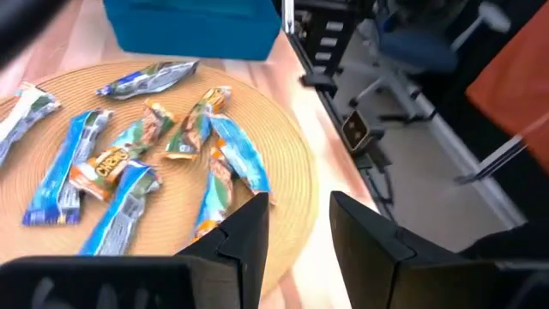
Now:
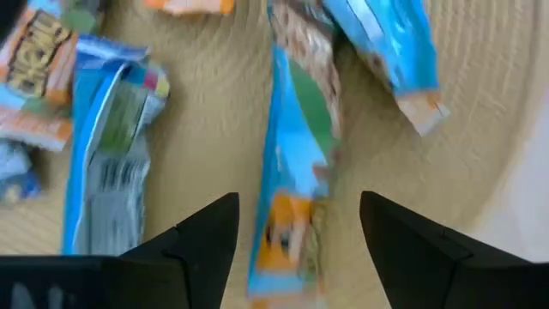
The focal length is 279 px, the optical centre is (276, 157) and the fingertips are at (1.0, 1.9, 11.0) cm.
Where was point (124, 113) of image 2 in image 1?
[142, 185]
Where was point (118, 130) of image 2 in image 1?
[138, 190]
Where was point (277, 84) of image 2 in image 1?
[208, 182]
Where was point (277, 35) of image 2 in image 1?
[210, 167]
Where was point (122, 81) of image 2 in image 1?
[146, 173]
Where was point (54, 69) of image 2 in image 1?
[116, 167]
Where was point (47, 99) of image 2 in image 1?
[107, 178]
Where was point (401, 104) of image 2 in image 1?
[253, 192]
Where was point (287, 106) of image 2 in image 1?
[211, 190]
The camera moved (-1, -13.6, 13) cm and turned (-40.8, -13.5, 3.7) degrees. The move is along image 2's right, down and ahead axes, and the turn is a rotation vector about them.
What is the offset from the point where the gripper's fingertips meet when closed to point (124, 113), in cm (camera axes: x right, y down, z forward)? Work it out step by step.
Same point in image 1: (142, 185)
Lens distortion: small
Without the rotation = (142, 185) rotated by (40.8, 13.5, -3.7) degrees = (196, -24)
Parallax in y = -24 - 113 = -137 px
Pixels from centre = -24 - 157 = -181 px
Depth = (focal length * move down - pixels from centre * move ahead) / parallax = (279 * (-13.6) - (-181) * 13) / (-137) = (-3794.4 - (-2353)) / (-137) = -1441.4 / (-137) = 10.5 cm
Right of the camera = (x - centre x) * depth / focal length = (124 - 276) * 10.5 / 279 = -5.7 cm
Down from the camera = (y - centre y) * depth / focal length = (113 - 157) * 10.5 / 279 = -1.7 cm
Offset = (right, down, depth) - fingertips = (-5.7, -1.7, 10.5) - (1.0, 1.9, 11.0) = (-6.7, -3.6, -0.5) cm
Would the fingertips close on that exact spot? no
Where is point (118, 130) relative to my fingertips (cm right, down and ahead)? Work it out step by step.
Same point in image 1: (138, 190)
Lens distortion: small
Without the rotation = (138, 190) rotated by (40.8, 13.5, -3.7) degrees = (194, -17)
Parallax in y = -17 - 130 = -147 px
Pixels from centre = -17 - 157 = -174 px
Depth = (focal length * move down - pixels from centre * move ahead) / parallax = (279 * (-13.6) - (-174) * 13) / (-147) = (-3794.4 - (-2262)) / (-147) = -1532.4 / (-147) = 10.4 cm
Right of the camera = (x - centre x) * depth / focal length = (118 - 276) * 10.4 / 279 = -5.9 cm
Down from the camera = (y - centre y) * depth / focal length = (130 - 157) * 10.4 / 279 = -1.0 cm
Offset = (right, down, depth) - fingertips = (-5.9, -1.0, 10.4) - (1.0, 1.9, 11.0) = (-6.9, -2.9, -0.6) cm
Would the fingertips close on that exact spot? no
